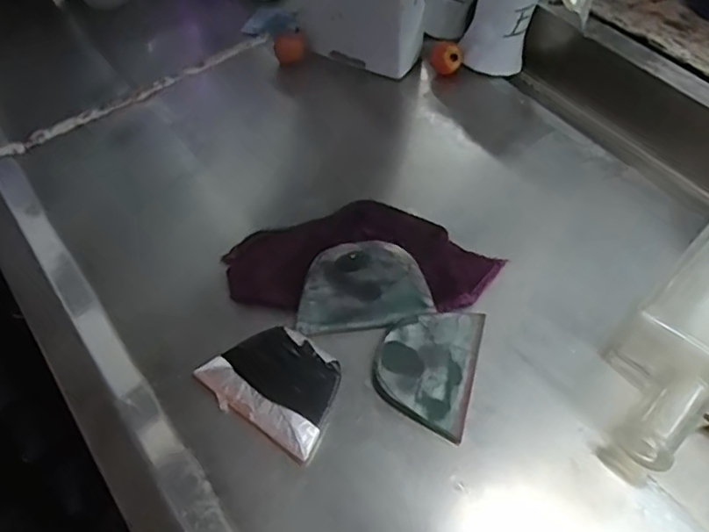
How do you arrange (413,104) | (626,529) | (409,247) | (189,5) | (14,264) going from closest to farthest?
(626,529) < (409,247) < (14,264) < (413,104) < (189,5)

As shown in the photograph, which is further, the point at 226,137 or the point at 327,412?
the point at 226,137

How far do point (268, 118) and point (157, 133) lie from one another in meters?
0.097

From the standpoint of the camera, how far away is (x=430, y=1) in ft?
1.853

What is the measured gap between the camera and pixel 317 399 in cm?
36.5

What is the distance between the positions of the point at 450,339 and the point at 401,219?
0.287 feet

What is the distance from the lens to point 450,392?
14.27 inches

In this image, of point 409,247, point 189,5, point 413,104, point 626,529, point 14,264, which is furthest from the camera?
point 189,5

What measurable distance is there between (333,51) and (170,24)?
0.682ft

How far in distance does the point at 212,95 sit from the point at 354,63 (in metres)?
0.131

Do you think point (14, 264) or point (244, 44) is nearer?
point (14, 264)

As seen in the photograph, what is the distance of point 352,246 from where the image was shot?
39.7cm

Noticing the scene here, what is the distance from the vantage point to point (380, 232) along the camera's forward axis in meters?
0.415

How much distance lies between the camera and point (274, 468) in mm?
348

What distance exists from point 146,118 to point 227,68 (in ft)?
0.292

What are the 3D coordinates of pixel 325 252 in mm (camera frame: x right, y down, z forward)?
(-18, -9, 397)

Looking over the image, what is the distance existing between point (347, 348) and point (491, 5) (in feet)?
1.066

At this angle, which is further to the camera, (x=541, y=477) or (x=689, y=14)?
(x=689, y=14)

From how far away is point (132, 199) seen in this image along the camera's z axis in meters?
0.550

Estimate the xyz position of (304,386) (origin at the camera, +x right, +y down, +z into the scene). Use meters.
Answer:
(-0.030, 0.072, 0.370)

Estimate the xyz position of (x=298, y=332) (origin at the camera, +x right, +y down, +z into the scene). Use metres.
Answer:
(-0.035, 0.042, 0.394)

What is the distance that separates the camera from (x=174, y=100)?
54.6 centimetres

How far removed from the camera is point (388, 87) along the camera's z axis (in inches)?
21.83
